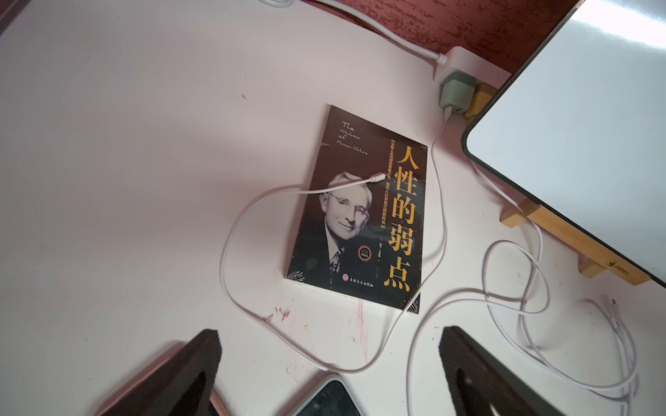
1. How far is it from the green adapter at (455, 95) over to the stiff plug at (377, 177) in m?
0.21 m
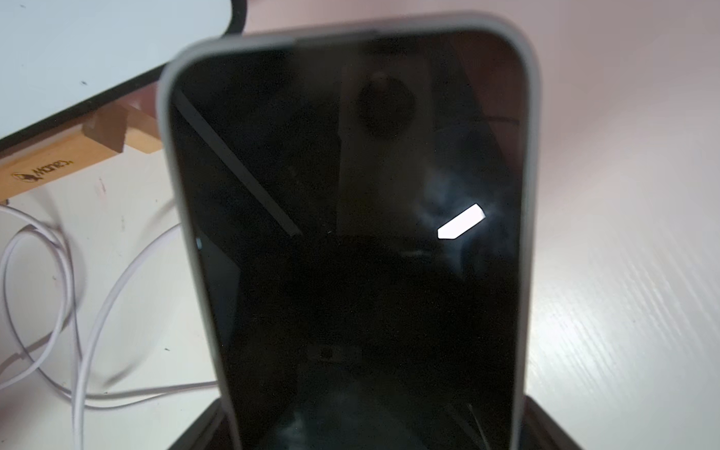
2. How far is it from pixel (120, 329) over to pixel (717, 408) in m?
0.35 m
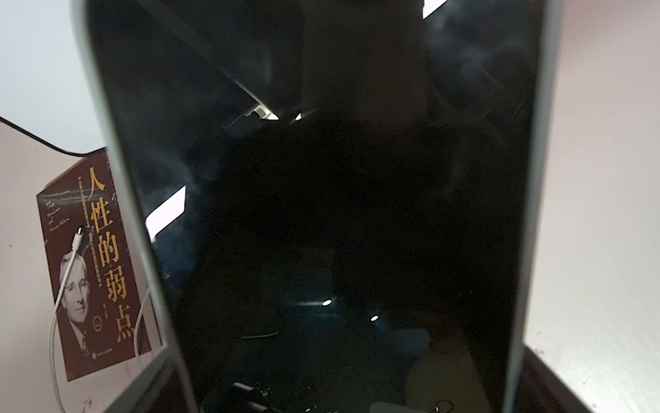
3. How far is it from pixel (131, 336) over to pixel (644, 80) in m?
0.48 m
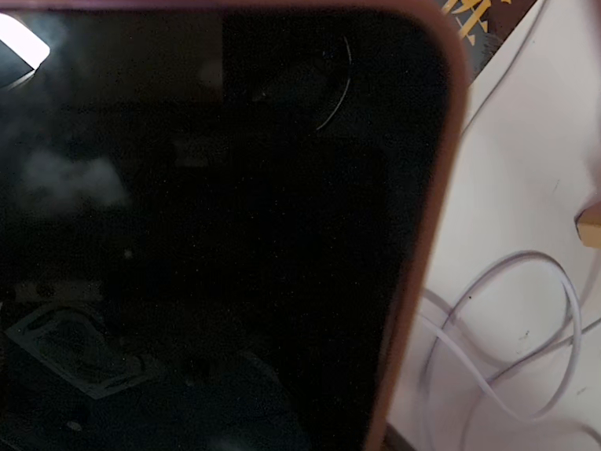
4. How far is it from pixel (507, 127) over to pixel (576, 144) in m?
0.06 m
